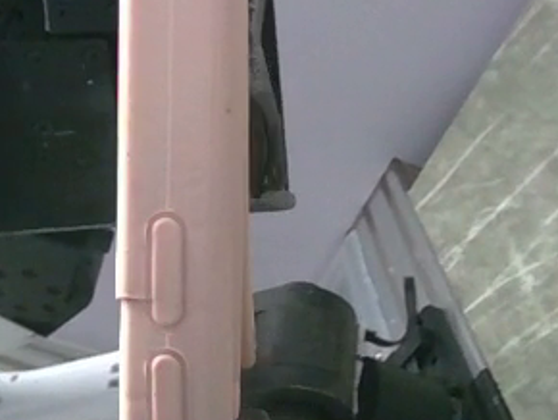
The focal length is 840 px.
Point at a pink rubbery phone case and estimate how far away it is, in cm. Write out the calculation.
Position in the image: (179, 95)
Edge pixels: (122, 320), (251, 318)
Size in pixels = √((251 − 122)² + (320 − 318)²) = 129 px
Actual size ≈ 1.3 cm
Depth = focal length × actual size ÷ size in pixels = 840 × 1.3 ÷ 129 = 8.5 cm
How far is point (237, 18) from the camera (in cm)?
8.5
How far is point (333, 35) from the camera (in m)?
0.650
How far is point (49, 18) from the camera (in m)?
0.208
